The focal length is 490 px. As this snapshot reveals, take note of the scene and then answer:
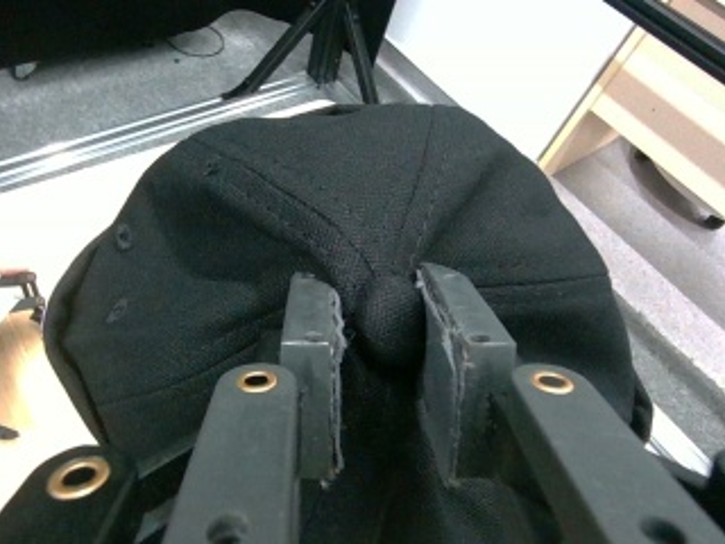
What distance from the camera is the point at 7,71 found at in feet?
4.657

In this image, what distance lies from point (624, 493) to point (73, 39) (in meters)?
1.721

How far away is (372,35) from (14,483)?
144.1 centimetres

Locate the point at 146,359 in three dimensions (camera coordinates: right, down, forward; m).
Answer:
(-0.056, 0.023, 0.124)

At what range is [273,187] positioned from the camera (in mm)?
114

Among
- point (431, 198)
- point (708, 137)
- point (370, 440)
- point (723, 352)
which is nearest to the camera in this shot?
point (370, 440)

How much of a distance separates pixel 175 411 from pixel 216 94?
65.11 inches

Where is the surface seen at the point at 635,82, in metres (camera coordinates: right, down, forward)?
(0.704, -0.490, 1.306)

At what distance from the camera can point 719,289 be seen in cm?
162.2

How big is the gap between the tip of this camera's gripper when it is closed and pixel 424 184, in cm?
3.2

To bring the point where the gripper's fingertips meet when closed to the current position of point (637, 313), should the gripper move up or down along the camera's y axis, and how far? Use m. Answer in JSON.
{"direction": "down", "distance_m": 0.116}

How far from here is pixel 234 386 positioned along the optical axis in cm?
6.9

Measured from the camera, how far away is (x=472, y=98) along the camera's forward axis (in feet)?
5.482

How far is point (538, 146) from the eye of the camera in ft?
5.150

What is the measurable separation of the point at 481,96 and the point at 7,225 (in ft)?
4.848

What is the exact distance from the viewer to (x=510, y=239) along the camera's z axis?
13.0cm

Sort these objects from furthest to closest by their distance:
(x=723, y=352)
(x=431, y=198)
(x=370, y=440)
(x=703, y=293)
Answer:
(x=703, y=293)
(x=723, y=352)
(x=431, y=198)
(x=370, y=440)

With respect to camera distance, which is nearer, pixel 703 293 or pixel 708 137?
pixel 708 137

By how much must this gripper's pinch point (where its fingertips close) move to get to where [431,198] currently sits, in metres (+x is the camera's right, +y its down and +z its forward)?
(0.014, -0.024, 0.008)

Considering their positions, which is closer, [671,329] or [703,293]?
[671,329]

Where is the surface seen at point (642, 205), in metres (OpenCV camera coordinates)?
(0.977, -0.235, 1.775)

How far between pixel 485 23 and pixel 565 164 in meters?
0.556

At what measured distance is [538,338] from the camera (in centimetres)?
12.8

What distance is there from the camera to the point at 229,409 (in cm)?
6.4

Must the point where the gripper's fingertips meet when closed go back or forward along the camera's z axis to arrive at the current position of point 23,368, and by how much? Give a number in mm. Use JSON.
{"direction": "forward", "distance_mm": 308}

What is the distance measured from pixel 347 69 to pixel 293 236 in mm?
1801
